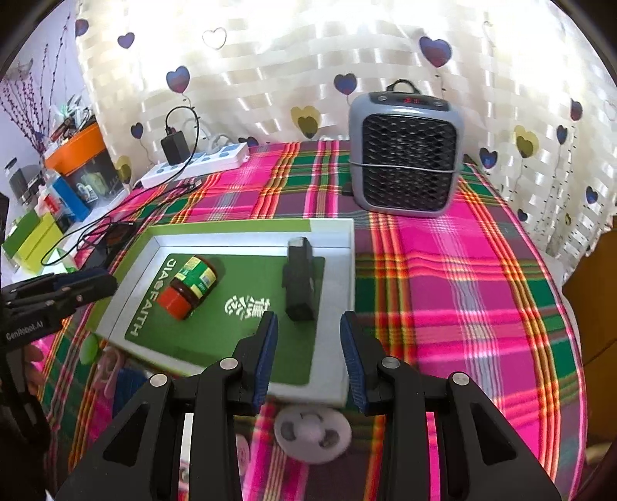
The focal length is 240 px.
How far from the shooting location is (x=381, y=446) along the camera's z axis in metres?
0.106

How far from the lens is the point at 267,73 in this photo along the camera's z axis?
345 millimetres

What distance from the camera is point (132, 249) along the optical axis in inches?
8.61

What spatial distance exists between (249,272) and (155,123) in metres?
0.519

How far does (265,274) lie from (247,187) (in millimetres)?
179

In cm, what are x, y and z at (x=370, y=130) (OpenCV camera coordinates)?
(5.8, -11.5, 18.7)

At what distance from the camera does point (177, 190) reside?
0.383 metres

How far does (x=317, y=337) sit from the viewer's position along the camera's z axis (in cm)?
16.6

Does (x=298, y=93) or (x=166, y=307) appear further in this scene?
(x=298, y=93)

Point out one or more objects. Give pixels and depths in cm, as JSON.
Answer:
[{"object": "black rectangular block", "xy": [299, 279], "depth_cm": 17.1}, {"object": "grey fan heater", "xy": [405, 152], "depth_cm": 19.1}]

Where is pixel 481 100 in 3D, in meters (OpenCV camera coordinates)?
(0.313, -0.284, 0.263)

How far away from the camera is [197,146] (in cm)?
48.0

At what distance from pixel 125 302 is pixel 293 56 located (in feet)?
1.524

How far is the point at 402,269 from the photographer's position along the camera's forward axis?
198 millimetres

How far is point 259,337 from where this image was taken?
90 millimetres

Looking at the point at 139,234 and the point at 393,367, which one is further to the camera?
the point at 139,234

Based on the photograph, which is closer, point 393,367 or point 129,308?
point 393,367
